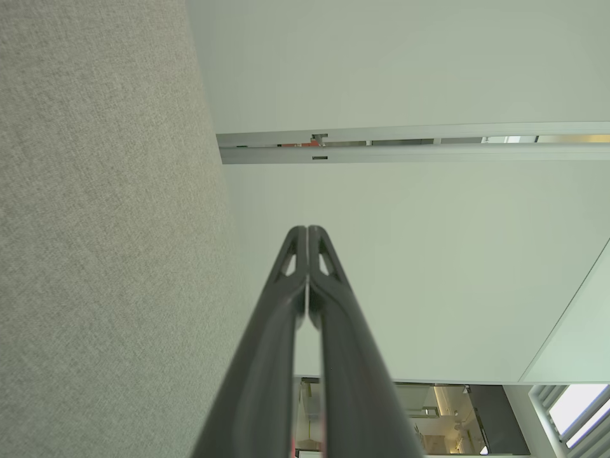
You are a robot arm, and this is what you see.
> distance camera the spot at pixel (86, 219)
I'd say 17.6 cm.
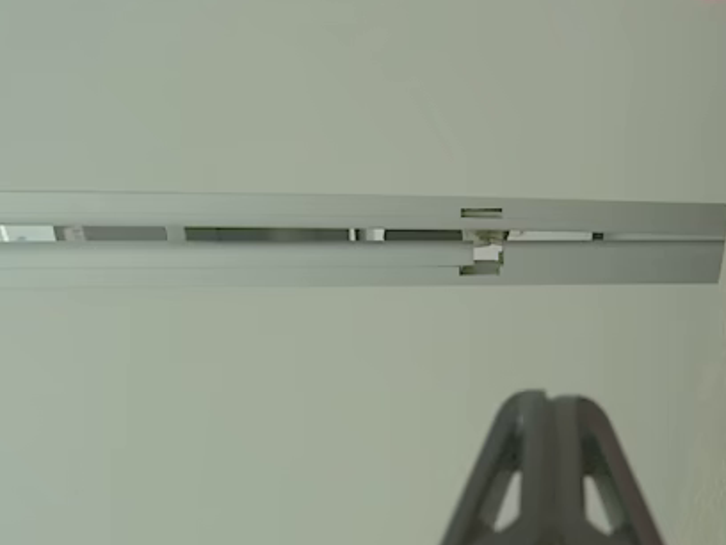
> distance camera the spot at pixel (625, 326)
I'd say 57.3 cm.
